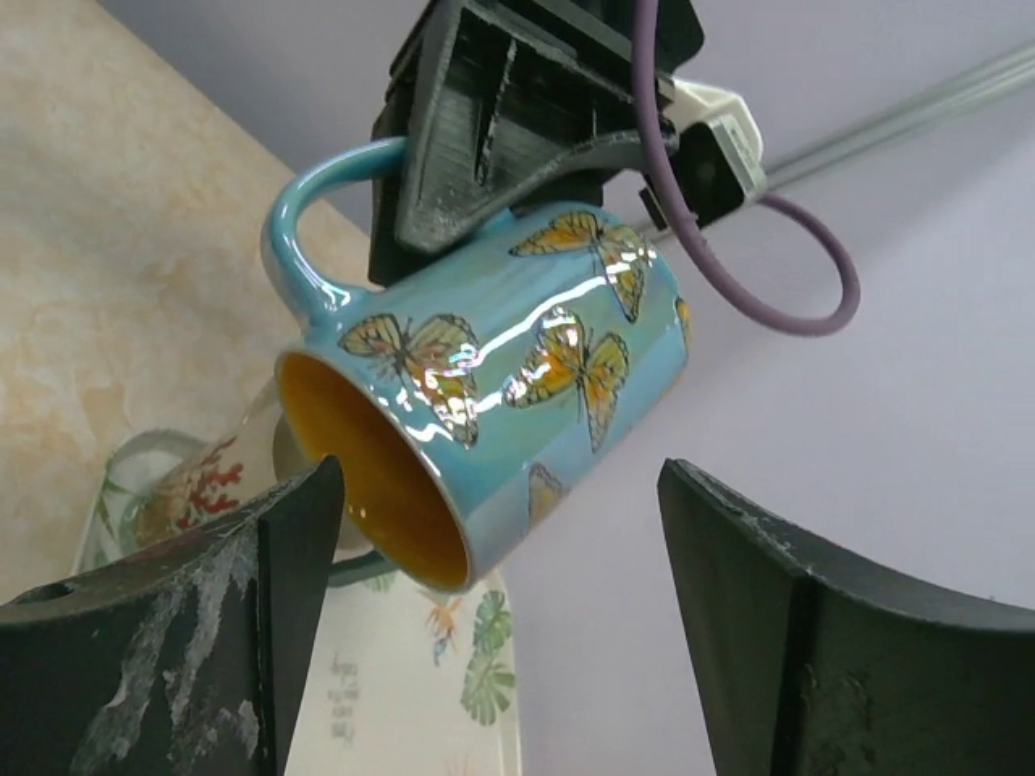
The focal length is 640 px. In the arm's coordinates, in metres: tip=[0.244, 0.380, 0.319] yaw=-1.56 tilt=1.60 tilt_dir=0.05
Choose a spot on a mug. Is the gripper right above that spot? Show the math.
Mug: pixel (464, 388)
Spot straight below the gripper: (472, 488)
Gap right in the image: about -0.012 m
Gap up in the image: about 0.021 m
Image right, in the arm's axes = (cos(yaw), sin(yaw)) = (cos(-1.56), sin(-1.56)) = (0.011, -1.000)
Image up, in the arm's axes = (-sin(yaw), cos(yaw)) = (1.000, 0.011)
Move = gap right * image right + gap up * image up = -0.012 * (0.011, -1.000) + 0.021 * (1.000, 0.011) = (0.021, 0.012) m
Goal = tip + move = (0.244, 0.380) + (0.021, 0.012) = (0.265, 0.392) m
Distance to move = sqrt(0.021^2 + 0.012^2) = 0.024 m
Lined up (within 0.02 m)? 0.024 >= 0.02, so no
